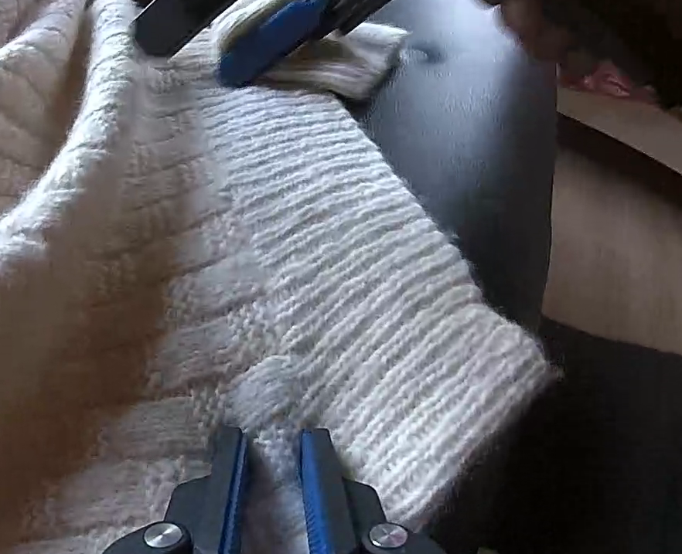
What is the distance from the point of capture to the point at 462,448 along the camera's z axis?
0.388ft

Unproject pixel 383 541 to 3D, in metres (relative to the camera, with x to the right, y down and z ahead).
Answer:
(0.009, 0.046, 0.075)

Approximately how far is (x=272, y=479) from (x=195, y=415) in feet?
0.099

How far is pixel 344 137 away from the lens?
0.657ft

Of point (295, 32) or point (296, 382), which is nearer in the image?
point (296, 382)

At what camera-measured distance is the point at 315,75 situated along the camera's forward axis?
0.728 feet

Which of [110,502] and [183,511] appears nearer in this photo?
[183,511]

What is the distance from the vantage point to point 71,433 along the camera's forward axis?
0.392ft

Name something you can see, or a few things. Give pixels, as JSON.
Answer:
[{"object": "black leather seat", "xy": [469, 120]}, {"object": "cream knitted sweater", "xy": [36, 259]}]

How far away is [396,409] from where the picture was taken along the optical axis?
12.8 centimetres

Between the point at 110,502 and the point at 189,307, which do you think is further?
the point at 189,307

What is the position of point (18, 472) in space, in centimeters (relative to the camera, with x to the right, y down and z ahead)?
(-9.3, 5.6, 10.7)

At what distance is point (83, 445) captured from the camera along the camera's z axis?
0.392 ft

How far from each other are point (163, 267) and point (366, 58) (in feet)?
0.521

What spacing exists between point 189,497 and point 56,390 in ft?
0.212

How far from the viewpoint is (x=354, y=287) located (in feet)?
0.504

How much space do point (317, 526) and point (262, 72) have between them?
20.4 cm

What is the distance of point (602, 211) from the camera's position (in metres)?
1.006
